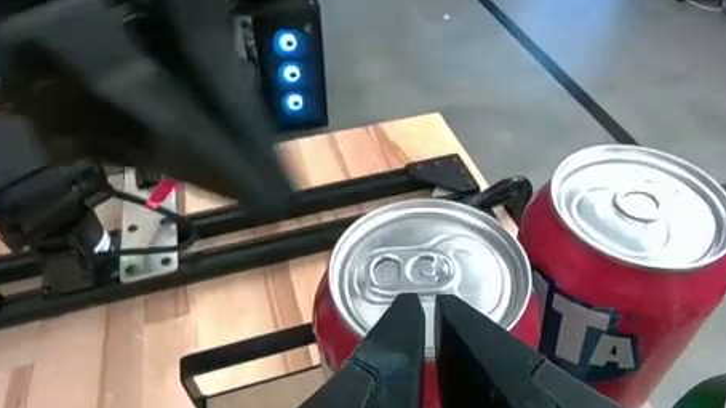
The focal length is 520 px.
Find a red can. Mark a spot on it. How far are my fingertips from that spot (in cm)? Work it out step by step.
Where the fingertips would meet: pixel (439, 320), depth ~ 10.9 cm
Red can: pixel (632, 226), depth ~ 15.0 cm
Ahead = object depth - fingertip depth = 15.0 - 10.9 = 4.1 cm
Right of the fingertips ~ 6.0 cm
Down from the fingertips ~ -2.0 cm
Distance = sqrt(ahead**2 + right**2 + down**2) = sqrt(4.1**2 + 6.0**2 + (-2.0)**2) = 7.5 cm
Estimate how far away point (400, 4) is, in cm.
286.9
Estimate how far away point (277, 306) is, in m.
0.460
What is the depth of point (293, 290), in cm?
47.2
